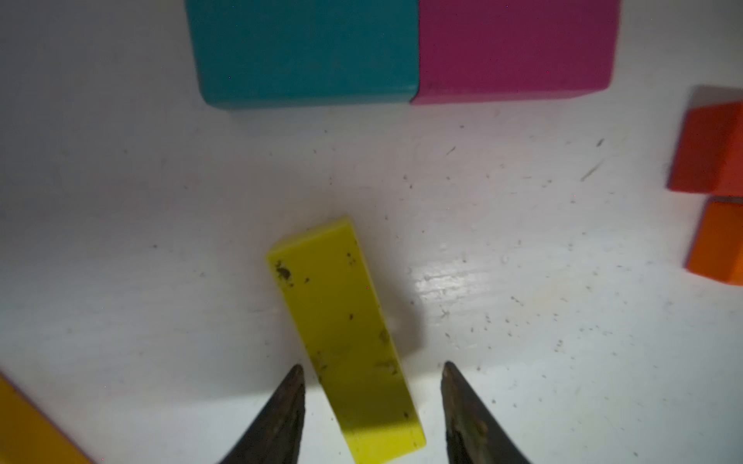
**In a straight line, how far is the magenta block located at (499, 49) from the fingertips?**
That's about 106 mm.

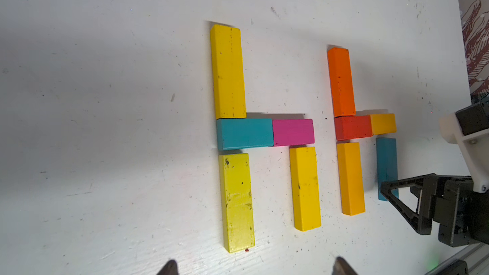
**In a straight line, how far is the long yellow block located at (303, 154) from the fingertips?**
That's about 181 mm.

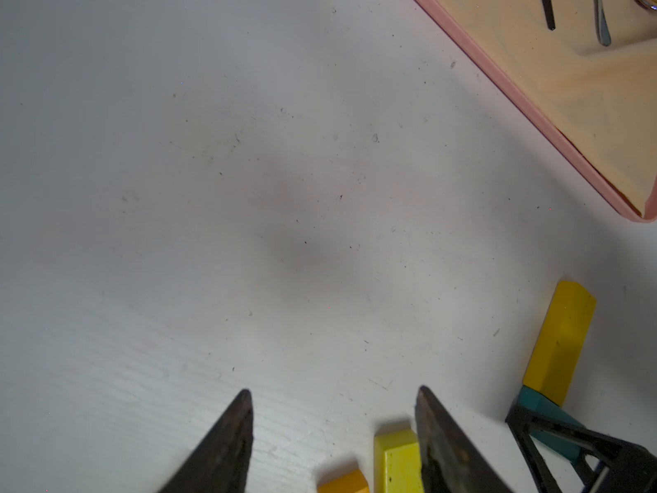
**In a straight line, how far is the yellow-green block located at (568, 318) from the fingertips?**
That's about 229 mm.

